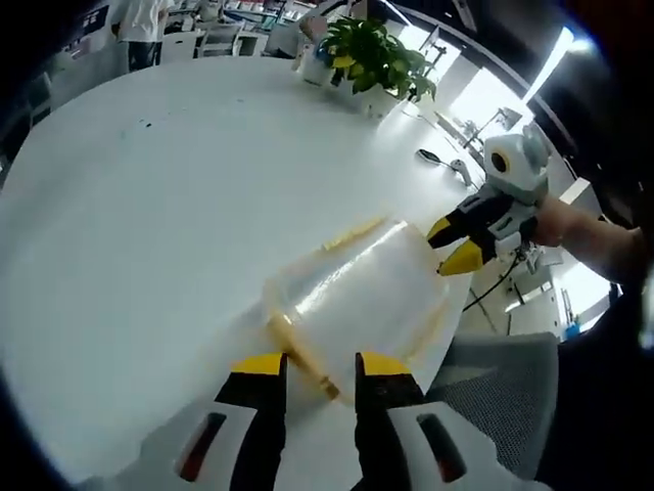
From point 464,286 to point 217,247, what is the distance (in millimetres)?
403

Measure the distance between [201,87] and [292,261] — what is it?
532 mm

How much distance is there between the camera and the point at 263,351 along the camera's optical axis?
0.17 m

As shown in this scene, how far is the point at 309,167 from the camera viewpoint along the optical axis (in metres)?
0.32

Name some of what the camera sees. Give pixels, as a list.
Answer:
- clear container [358, 297]
- yellow latch [301, 358]

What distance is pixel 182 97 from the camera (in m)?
0.32

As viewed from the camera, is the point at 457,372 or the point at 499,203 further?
the point at 457,372

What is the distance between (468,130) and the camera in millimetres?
2738

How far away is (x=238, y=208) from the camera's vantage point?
0.24 meters

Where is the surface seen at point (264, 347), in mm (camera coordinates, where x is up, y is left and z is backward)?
(-84, 55, -175)

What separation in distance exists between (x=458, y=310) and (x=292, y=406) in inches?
11.61

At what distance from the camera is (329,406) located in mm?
167

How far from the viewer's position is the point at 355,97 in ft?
1.77

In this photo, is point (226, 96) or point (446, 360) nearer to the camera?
point (446, 360)

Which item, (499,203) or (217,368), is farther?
(499,203)

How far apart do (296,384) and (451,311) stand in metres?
0.26

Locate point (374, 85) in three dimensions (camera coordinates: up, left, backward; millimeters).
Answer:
(470, -139, -463)

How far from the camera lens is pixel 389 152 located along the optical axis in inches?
19.00
